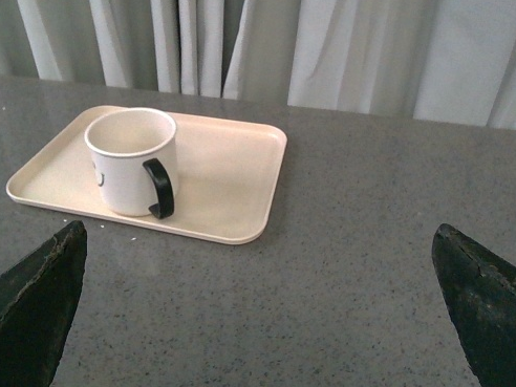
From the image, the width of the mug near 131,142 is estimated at 8 centimeters.
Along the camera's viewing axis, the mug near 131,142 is 47 centimeters out.
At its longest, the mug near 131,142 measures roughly 12 centimeters.
